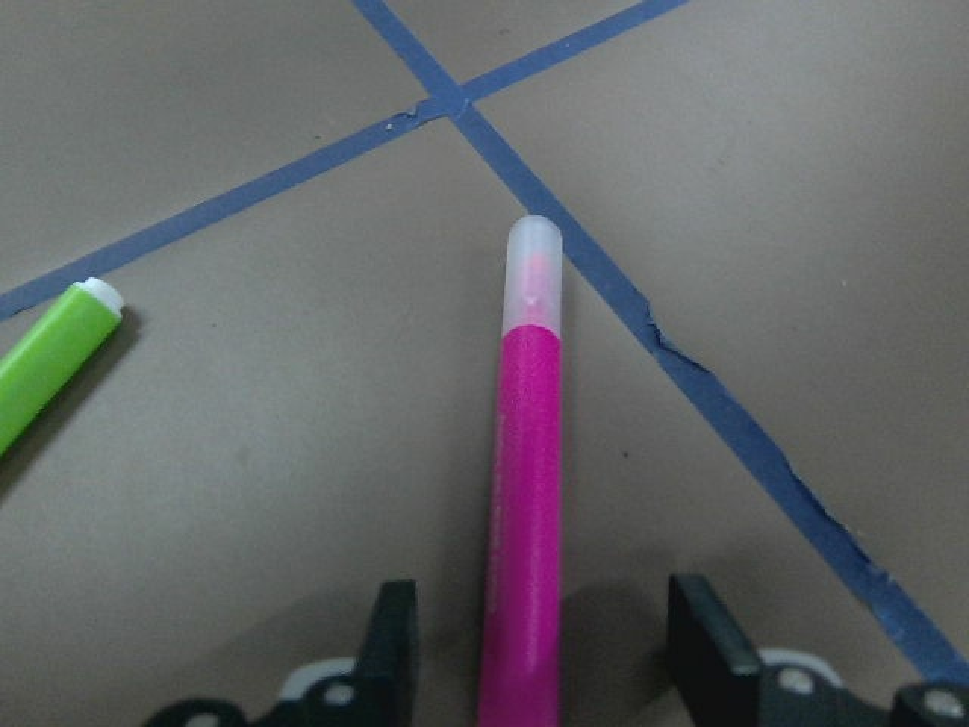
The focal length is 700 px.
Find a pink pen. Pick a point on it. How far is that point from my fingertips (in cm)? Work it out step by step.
Where the fingertips would meet: pixel (540, 622), depth: about 16.0 cm
Pink pen: pixel (520, 652), depth: about 14.2 cm
Forward = object depth - fingertip depth = 14.2 - 16.0 = -1.8 cm
Right of the fingertips: about -0.5 cm
Down from the fingertips: about -0.1 cm
Straight-line distance = sqrt(forward^2 + right^2 + down^2) = sqrt((-1.8)^2 + (-0.5)^2 + (-0.1)^2) = 1.9 cm
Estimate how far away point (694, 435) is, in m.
0.172
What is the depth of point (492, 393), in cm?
18.2
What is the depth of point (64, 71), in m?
0.262
